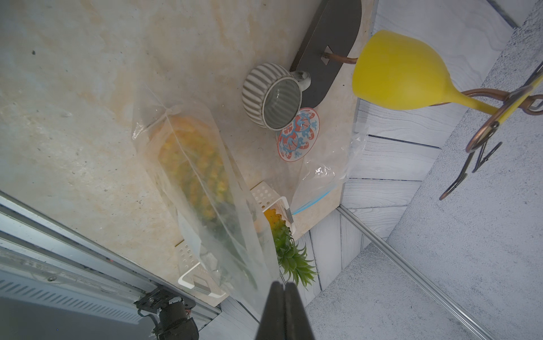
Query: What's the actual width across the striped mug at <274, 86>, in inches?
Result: 4.2
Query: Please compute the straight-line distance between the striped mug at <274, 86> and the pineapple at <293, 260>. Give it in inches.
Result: 14.6
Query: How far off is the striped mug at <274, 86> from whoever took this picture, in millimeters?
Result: 324
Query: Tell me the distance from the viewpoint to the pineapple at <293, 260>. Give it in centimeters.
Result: 47.5
